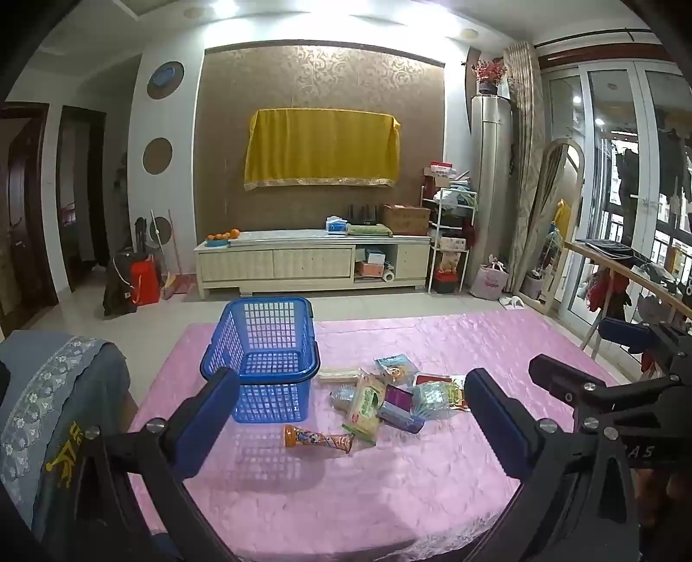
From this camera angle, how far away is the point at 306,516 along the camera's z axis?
0.767 ft

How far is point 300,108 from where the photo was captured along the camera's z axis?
59.55 inches

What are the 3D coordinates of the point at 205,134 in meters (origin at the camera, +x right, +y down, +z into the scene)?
(-1.053, -1.135, 1.476)

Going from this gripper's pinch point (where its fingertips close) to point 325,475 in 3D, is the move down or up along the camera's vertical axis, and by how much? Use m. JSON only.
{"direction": "down", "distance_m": 0.216}

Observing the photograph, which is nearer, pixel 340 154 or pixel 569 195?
pixel 340 154

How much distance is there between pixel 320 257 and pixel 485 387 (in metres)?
1.642

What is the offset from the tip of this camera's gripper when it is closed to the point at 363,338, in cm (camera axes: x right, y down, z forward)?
(3.1, 7.9, 49.0)

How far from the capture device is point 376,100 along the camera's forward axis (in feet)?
5.278

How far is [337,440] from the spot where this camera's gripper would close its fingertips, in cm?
27.1

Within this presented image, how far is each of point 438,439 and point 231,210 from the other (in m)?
1.918

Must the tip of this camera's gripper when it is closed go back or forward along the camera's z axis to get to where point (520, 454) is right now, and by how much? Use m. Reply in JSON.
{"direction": "back", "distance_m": 0.076}

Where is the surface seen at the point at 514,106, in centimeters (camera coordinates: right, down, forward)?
(132.9, -149.6, 145.0)

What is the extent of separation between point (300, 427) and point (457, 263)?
179.7 cm

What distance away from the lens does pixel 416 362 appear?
0.543 metres

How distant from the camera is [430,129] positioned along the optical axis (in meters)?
1.760

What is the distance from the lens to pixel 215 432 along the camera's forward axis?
0.265 feet

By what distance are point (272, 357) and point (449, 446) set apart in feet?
1.264

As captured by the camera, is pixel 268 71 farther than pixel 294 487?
Yes

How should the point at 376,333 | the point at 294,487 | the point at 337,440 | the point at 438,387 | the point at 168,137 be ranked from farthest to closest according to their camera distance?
the point at 168,137 > the point at 376,333 > the point at 438,387 > the point at 337,440 > the point at 294,487

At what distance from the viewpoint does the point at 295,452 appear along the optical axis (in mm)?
325

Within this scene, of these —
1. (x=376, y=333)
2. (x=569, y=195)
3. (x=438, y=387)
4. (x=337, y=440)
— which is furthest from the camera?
(x=569, y=195)

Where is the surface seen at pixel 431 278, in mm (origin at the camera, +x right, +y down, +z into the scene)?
(589, -88, 1863)

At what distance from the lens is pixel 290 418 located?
0.373 meters

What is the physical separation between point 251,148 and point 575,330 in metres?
2.632

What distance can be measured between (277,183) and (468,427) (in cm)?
177.0

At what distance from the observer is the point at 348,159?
1710mm
